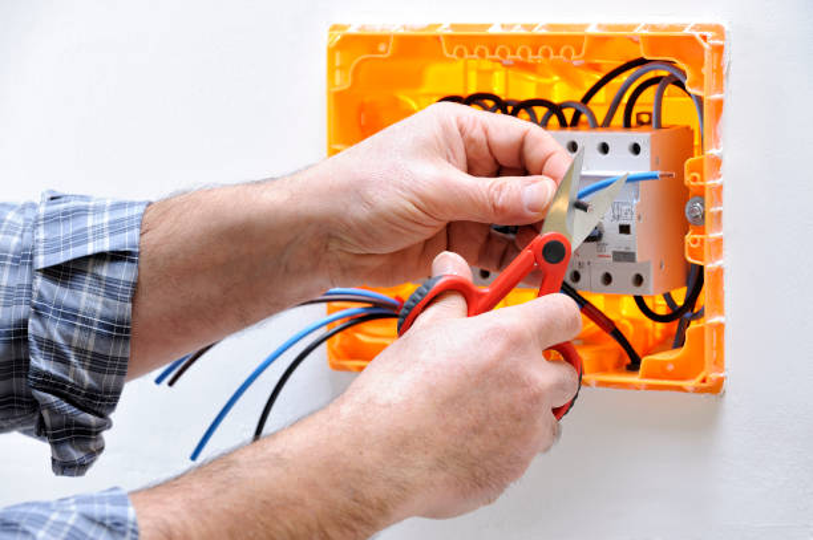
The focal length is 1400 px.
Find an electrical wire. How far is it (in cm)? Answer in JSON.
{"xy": [323, 299], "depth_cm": 76.8}
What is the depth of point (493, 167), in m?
0.725
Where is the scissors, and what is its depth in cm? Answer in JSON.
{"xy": [532, 258], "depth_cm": 64.1}
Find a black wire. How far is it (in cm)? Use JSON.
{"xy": [306, 303], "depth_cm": 76.2}
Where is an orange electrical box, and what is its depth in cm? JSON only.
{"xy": [558, 76], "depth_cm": 76.2}
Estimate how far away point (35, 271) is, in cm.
69.6
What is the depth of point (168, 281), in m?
0.716
